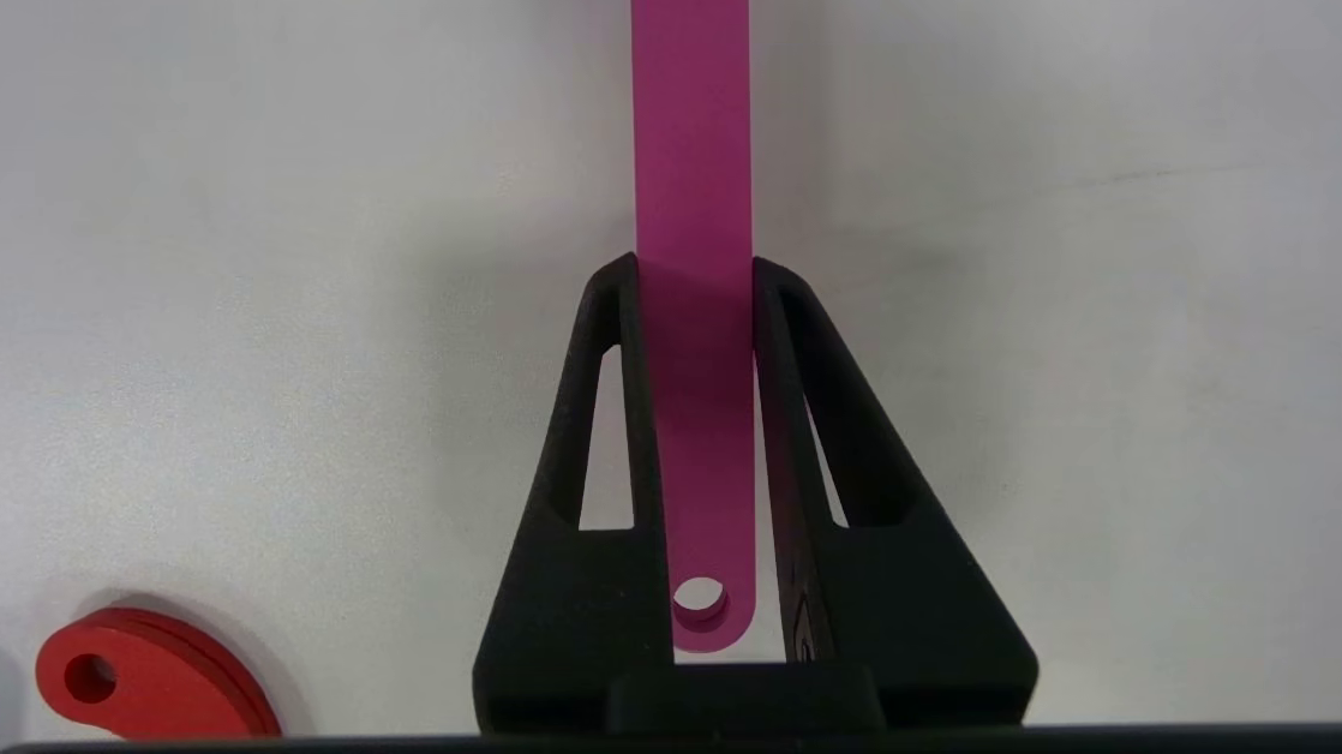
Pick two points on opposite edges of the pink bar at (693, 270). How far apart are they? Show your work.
Real span ≈ 1.7 cm
Edges: (639, 271), (752, 270)
Span in pixels = √((752 - 639)² + (271 - 270)²) = 113 px
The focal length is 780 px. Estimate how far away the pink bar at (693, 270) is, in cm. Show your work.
Depth = focal length × real span / span in pixels = 780 × 1.7 / 113 = 11.7 cm
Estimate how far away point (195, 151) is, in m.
0.143
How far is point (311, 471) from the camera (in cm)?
14.6
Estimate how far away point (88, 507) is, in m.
0.147
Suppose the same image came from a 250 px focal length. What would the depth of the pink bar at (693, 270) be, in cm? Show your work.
Depth = focal length × real span / span in pixels = 250 × 1.7 / 113 = 3.8 cm
